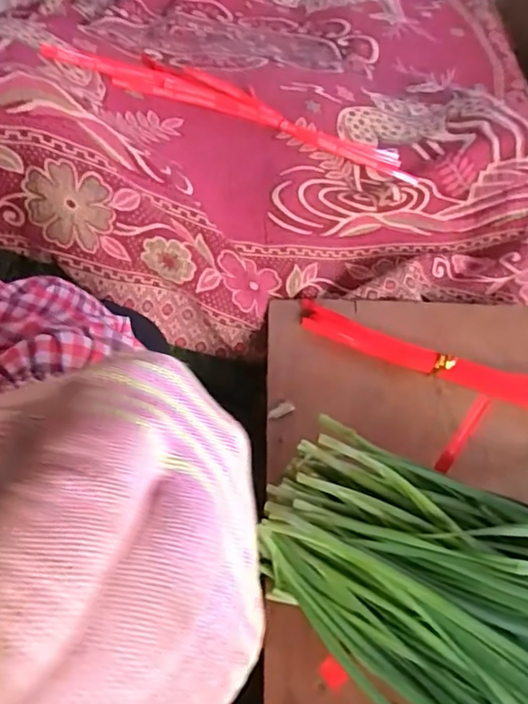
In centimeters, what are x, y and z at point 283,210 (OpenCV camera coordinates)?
(2.2, -17.1, 69.3)

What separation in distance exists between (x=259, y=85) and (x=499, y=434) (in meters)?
0.544

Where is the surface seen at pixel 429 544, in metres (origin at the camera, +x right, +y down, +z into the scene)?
(0.113, 0.131, 0.410)

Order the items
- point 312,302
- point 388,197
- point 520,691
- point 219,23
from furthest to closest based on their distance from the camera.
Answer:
point 219,23 > point 388,197 > point 312,302 > point 520,691

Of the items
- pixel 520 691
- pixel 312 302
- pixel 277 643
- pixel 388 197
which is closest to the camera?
pixel 520 691

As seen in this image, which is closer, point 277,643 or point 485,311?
point 277,643

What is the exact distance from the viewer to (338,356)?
627mm

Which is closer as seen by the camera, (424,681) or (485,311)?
(424,681)

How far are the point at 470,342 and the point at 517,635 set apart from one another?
1.020ft

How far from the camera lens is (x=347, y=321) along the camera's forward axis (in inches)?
24.97

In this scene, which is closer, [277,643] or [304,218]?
[277,643]

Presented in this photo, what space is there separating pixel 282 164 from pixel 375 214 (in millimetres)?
138

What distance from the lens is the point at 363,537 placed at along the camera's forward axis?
0.418 metres

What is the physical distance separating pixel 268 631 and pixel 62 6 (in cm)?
129.6

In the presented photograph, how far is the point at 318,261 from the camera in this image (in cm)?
70.2

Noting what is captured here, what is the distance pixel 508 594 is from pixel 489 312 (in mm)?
354

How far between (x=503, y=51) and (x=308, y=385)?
0.944m

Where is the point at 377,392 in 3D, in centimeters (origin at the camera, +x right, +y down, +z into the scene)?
(11.6, 4.1, 60.9)

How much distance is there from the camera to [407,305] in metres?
0.671

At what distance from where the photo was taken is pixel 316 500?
1.491 feet

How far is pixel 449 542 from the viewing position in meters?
0.412

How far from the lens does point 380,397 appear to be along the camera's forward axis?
0.606 m

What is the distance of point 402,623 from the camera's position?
0.413 meters
